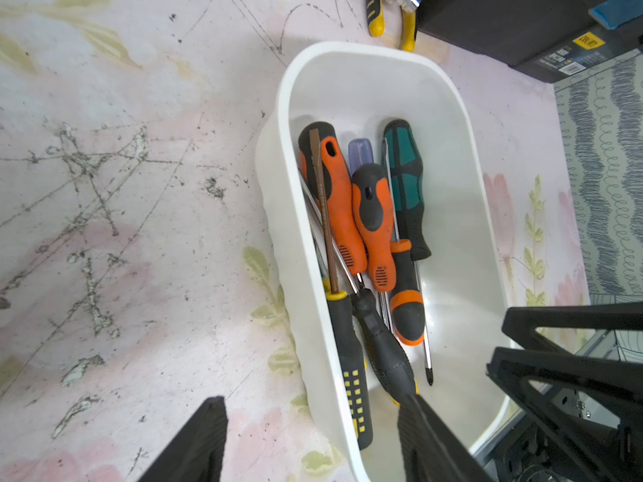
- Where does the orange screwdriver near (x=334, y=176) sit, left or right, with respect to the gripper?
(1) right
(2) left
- (1) right
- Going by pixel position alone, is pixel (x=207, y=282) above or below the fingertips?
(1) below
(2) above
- (2) above
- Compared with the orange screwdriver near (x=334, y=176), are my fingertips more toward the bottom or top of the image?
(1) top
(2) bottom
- (2) bottom
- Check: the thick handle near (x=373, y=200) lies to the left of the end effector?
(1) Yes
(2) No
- (2) No
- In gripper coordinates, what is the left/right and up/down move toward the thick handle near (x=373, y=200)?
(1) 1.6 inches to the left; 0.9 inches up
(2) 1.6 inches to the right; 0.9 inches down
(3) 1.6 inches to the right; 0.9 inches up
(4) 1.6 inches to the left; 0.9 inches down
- (3) 1.6 inches to the right; 0.9 inches up
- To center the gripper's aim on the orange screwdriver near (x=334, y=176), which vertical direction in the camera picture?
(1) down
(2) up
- (2) up
